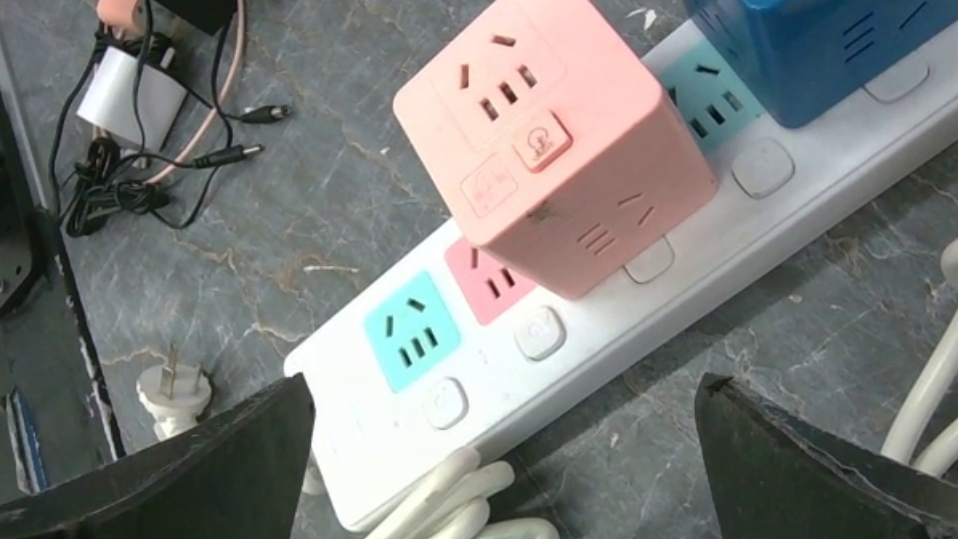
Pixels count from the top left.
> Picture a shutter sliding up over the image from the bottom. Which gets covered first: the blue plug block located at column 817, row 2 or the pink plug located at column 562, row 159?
the pink plug
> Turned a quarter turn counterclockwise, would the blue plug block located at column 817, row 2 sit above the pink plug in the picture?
yes
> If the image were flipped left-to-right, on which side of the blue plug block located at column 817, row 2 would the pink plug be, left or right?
right
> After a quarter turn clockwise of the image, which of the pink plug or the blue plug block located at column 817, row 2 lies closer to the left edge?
the pink plug
